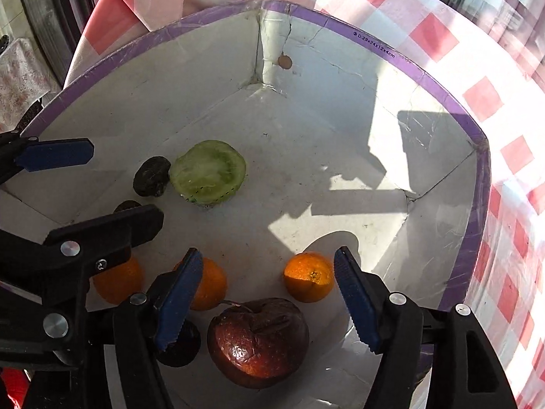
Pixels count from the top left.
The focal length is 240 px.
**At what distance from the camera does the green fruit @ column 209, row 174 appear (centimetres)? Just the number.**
19.1

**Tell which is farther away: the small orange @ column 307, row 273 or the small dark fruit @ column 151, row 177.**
small dark fruit

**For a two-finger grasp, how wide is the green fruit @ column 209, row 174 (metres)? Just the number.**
0.059

